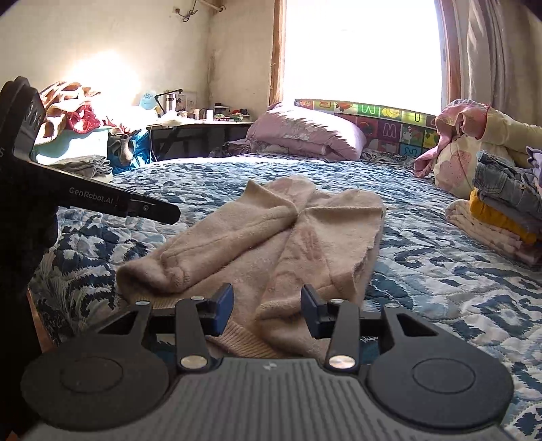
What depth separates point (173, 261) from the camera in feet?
0.73

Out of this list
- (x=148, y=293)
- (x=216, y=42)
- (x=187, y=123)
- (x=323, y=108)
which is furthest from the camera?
(x=216, y=42)

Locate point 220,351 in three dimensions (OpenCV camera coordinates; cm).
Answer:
(-3.4, 8.8, 16.5)

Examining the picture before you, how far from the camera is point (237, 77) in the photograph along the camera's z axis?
2.05 m

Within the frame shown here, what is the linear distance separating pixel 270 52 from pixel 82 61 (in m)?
1.54

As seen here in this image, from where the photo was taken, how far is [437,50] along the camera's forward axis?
1228mm

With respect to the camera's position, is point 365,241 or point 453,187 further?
point 453,187

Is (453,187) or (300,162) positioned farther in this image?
(300,162)

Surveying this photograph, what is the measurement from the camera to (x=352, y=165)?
3.811 ft

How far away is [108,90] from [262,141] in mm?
1219

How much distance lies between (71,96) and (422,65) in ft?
7.69

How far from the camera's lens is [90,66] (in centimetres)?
115.7

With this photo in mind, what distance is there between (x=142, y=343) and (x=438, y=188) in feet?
3.76

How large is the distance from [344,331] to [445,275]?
0.27 metres

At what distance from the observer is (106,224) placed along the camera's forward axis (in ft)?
1.14

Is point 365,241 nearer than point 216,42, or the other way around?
point 365,241

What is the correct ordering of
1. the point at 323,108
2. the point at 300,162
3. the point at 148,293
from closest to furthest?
the point at 148,293 < the point at 300,162 < the point at 323,108

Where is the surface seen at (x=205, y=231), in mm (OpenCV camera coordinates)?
(-71, 2, 283)

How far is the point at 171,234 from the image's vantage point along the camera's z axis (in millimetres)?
324

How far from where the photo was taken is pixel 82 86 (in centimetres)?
105.7

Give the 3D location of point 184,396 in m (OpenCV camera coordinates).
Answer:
(-0.018, 0.036, 0.044)

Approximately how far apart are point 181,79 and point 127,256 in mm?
2227

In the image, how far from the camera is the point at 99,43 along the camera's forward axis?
113.2 cm
